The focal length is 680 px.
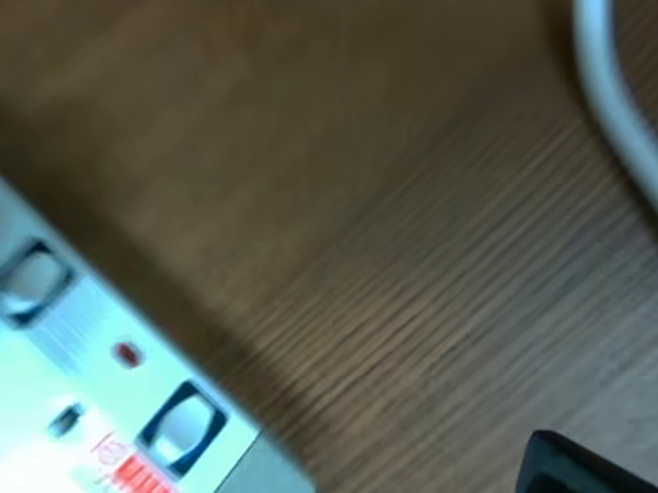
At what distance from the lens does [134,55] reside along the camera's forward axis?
0.188m

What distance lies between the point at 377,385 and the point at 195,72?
10.5cm

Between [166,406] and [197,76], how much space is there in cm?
9.3

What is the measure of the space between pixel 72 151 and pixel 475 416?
139 millimetres

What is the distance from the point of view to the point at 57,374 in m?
0.161

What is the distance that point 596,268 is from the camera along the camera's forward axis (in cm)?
21.6

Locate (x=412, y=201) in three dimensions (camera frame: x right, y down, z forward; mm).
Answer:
(23, -13, 205)

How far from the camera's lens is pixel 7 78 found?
0.180 m

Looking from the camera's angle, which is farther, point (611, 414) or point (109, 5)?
point (611, 414)

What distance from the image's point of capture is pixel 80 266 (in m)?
0.170

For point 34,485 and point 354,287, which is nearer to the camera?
point 34,485

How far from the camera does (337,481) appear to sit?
201 millimetres

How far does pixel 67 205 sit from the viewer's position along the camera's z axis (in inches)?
7.25

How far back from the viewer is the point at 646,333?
8.63 inches

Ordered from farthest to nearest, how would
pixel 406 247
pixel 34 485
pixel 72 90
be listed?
pixel 406 247 → pixel 72 90 → pixel 34 485

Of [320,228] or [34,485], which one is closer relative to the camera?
[34,485]

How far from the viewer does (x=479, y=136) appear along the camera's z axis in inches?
8.22

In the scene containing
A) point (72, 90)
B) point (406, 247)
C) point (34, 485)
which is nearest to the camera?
point (34, 485)

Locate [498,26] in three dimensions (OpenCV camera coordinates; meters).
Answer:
(0.049, -0.065, 0.210)

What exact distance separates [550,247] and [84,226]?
0.135 meters

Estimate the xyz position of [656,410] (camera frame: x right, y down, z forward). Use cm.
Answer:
(9.2, 4.7, 21.9)

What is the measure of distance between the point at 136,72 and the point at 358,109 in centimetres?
6.5
